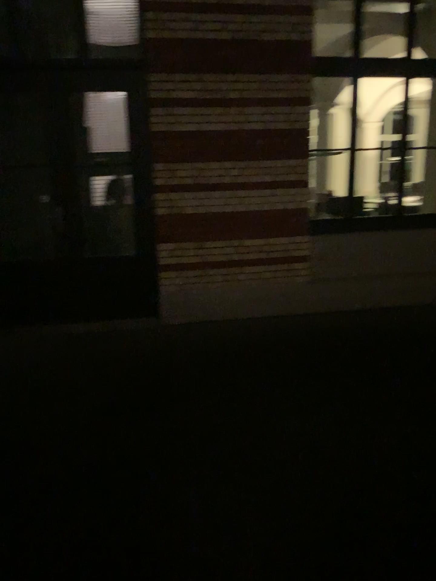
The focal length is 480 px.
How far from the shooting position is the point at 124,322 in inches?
193

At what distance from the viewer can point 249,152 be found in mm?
4660

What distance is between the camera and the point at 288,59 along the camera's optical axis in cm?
452

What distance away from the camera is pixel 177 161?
4586 millimetres

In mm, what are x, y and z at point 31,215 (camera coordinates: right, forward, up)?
(-1805, 4688, 668)

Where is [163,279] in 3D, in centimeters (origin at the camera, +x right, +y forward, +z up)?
(-54, 482, 5)

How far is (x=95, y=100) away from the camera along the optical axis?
453 cm

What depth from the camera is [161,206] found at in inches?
184

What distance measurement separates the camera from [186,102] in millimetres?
4477

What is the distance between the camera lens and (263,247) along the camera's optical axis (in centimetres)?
491

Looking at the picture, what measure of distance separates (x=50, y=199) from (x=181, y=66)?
177cm

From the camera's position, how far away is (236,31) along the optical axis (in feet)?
14.4

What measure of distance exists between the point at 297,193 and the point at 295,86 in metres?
1.00

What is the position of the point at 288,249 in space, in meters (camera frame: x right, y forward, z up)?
(0.73, 4.95, 0.35)
